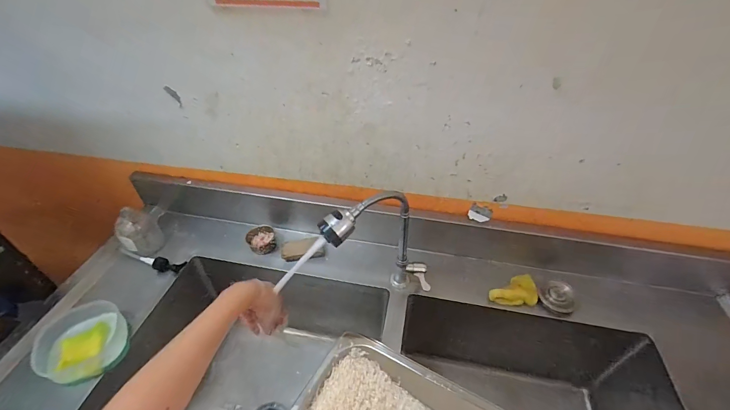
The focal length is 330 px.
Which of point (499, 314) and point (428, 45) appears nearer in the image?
point (428, 45)

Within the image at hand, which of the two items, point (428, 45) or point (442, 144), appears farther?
point (442, 144)

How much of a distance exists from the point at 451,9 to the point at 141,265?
84.1 centimetres

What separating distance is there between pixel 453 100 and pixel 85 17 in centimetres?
97.9

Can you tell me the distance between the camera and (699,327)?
0.623 meters

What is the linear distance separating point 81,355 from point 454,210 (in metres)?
0.788

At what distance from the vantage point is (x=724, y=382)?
0.564 m

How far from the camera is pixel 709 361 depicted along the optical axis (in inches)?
23.11

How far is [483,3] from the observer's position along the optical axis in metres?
0.491

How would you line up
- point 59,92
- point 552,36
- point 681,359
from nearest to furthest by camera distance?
1. point 552,36
2. point 681,359
3. point 59,92

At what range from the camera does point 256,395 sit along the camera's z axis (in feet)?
2.766

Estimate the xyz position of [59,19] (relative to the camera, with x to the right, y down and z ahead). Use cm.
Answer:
(-78.1, -47.5, 84.9)

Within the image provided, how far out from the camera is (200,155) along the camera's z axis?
2.643ft

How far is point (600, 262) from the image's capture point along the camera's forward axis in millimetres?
790

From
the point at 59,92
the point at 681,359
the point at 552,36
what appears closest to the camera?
the point at 552,36

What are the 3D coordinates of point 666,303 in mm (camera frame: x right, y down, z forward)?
(601, 196, 660)

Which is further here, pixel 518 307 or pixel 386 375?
pixel 518 307

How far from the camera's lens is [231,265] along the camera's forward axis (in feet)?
3.039

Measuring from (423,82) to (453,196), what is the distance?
0.866 feet

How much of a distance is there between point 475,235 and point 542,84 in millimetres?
368

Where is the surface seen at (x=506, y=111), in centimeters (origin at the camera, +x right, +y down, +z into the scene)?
(25.3, -16.7, 59.2)

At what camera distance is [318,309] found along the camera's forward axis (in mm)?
867

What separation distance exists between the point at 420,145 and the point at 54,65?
1.001 metres
